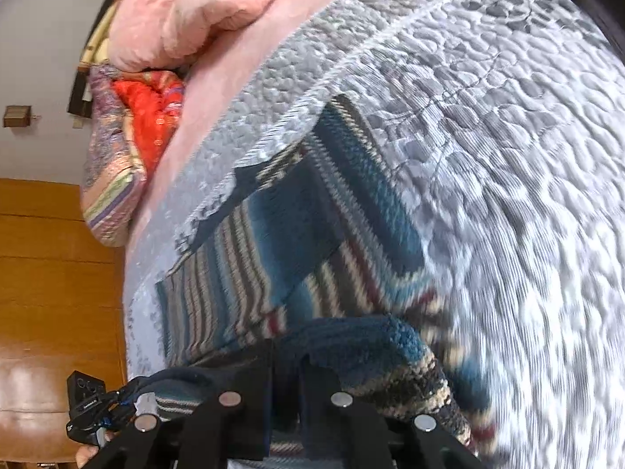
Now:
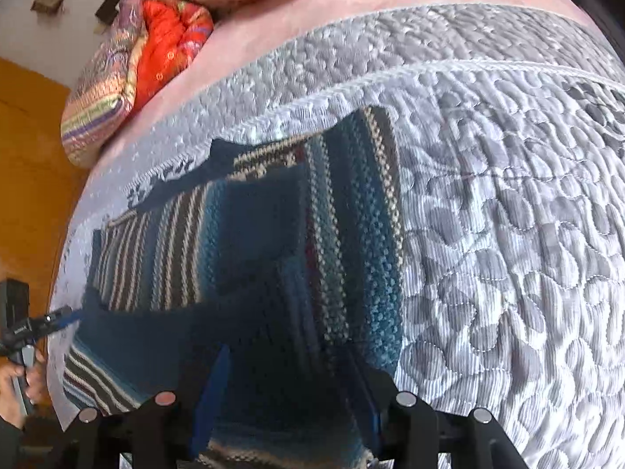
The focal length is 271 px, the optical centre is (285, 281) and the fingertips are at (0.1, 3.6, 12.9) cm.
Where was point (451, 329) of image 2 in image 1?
[451, 214]
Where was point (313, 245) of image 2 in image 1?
[336, 204]
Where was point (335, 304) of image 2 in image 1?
[372, 247]
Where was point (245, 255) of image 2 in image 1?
[295, 235]
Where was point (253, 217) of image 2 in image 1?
[290, 206]
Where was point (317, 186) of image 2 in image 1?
[322, 165]
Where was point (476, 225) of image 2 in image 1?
[438, 141]
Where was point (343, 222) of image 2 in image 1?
[350, 177]
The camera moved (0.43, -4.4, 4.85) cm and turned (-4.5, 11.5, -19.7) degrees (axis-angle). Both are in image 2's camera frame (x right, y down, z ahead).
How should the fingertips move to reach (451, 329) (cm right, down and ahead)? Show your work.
In image 1: (451, 214)
Lens distortion: too large to triangulate
Estimated depth ~ 11.0 cm
Right of the camera ~ 7.9 cm
Down from the camera ~ 2.3 cm
Offset = (right, down, depth) - fingertips = (7.9, 2.3, 11.0) - (0.1, 3.6, 12.9) = (7.8, -1.3, -1.9) cm
Is that point where the fingertips would close? no
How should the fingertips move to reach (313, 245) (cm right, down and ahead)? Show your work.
In image 1: (336, 204)
Lens distortion: too large to triangulate
Estimated depth ~ 14.0 cm
Right of the camera = (x - centre x) * depth / focal length = (313 - 285) * 14.0 / 271 = 1.4 cm
Down from the camera = (y - centre y) * depth / focal length = (245 - 281) * 14.0 / 271 = -1.9 cm
Offset = (right, down, depth) - fingertips = (1.4, -1.9, 14.0) - (0.1, 3.6, 12.9) = (1.3, -5.5, 1.1) cm
Is that point where the fingertips would close? no
